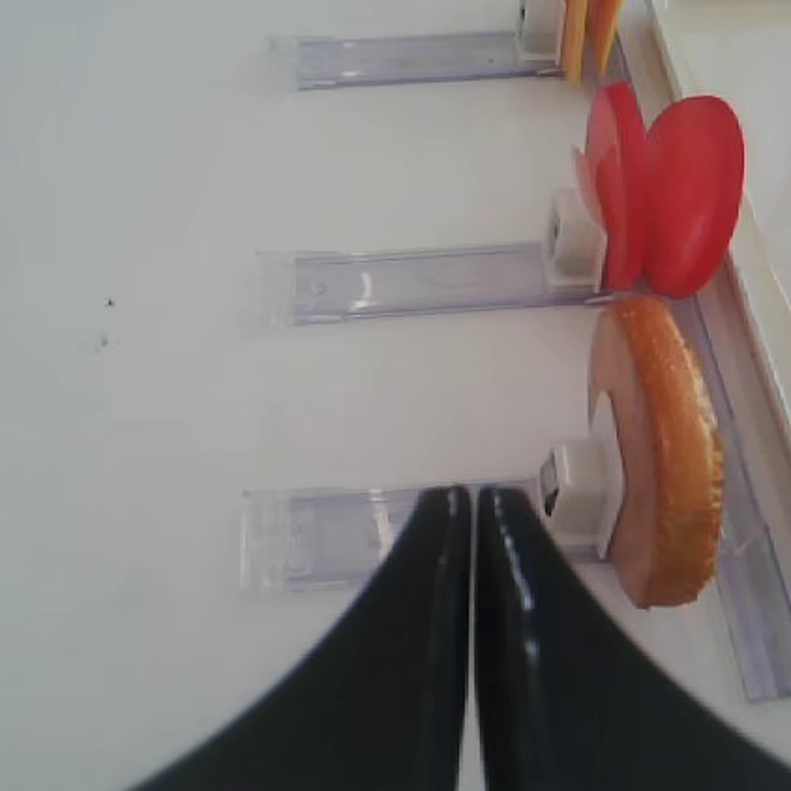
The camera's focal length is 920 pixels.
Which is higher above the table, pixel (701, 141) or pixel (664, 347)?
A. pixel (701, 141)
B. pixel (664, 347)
B.
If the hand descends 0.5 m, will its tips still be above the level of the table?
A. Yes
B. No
B.
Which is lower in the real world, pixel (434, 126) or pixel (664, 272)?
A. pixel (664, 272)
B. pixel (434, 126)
B.
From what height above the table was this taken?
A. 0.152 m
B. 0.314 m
B.
